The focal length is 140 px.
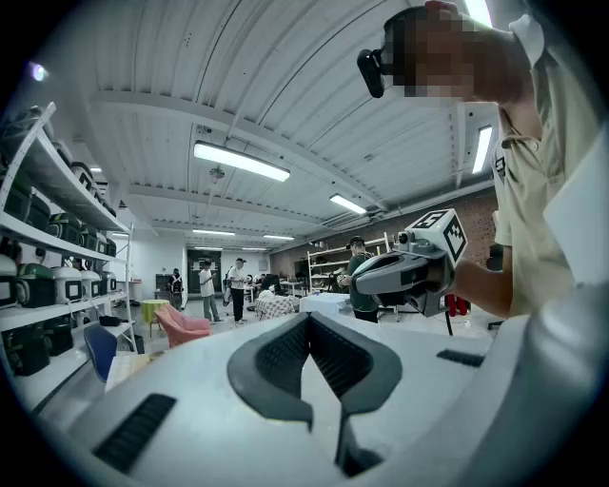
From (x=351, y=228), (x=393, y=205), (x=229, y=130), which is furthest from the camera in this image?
(x=351, y=228)

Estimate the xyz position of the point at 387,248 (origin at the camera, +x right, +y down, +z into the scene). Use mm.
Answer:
(2055, 186, 3300)

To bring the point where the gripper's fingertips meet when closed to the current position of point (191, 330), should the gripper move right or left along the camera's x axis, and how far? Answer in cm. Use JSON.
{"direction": "left", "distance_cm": 166.6}

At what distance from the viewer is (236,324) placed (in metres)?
3.110

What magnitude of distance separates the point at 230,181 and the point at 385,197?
359.9 centimetres

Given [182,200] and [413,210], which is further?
[413,210]

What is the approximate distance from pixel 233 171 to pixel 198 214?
2.243 m

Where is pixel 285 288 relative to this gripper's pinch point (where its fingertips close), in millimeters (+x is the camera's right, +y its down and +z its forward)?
(-837, 1960, 5772)

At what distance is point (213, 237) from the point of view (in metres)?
4.919

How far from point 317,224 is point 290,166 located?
259.1 cm

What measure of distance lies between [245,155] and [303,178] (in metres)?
1.295

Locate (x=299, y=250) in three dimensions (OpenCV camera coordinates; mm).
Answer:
(-248, 371, 5671)

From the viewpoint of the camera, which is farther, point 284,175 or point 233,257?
point 233,257

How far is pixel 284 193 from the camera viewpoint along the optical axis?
300.3 centimetres

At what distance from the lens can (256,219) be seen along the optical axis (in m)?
4.260

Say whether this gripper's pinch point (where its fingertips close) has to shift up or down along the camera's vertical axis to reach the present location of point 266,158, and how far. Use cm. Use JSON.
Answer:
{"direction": "up", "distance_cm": 129.4}

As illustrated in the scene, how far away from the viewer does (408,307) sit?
2.811 m

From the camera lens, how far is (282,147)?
60.36 inches

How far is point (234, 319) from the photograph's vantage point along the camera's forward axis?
3.332 meters

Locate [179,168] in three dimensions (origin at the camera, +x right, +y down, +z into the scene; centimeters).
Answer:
(-205.3, -118.4, 173.9)

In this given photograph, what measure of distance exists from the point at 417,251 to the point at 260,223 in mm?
4795

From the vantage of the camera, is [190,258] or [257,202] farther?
[190,258]

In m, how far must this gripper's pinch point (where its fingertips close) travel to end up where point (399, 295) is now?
0.162

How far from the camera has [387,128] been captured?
143.6 centimetres

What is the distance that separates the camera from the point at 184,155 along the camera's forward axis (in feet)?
4.994

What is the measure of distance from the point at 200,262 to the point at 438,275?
7.130 m

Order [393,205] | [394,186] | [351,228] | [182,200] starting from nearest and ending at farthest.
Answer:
[182,200], [394,186], [393,205], [351,228]
